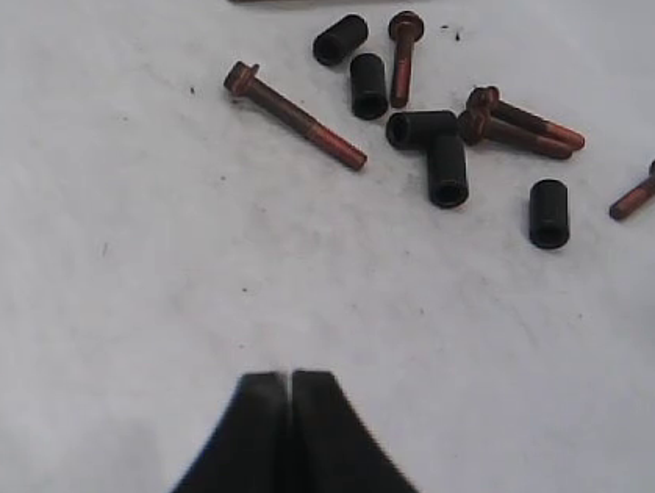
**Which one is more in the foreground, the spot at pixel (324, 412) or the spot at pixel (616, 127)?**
spot at pixel (324, 412)

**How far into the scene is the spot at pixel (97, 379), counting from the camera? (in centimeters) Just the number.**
23.2

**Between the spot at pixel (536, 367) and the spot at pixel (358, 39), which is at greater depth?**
spot at pixel (358, 39)

